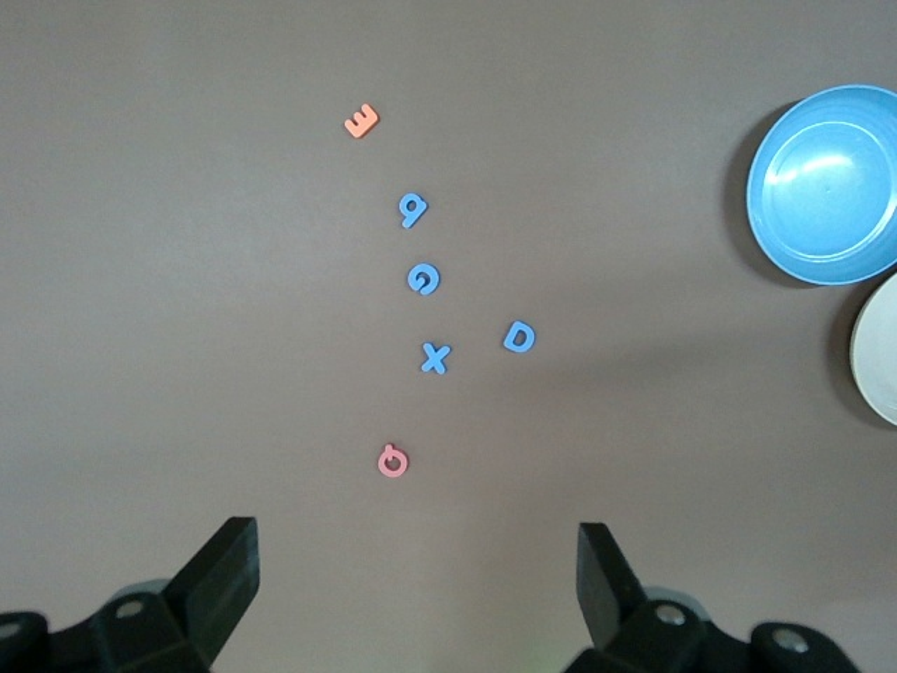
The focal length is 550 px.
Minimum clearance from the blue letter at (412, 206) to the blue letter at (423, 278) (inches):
1.6 in
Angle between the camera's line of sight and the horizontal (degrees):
81 deg
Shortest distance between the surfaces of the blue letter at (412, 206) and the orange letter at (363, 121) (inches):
2.9 in
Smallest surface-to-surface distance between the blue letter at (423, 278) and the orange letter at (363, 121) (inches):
5.7 in
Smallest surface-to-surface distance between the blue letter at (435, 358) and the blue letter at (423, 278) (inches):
2.1 in
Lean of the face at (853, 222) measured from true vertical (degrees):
89 deg
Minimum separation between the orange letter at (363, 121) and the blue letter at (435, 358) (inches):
8.9 in
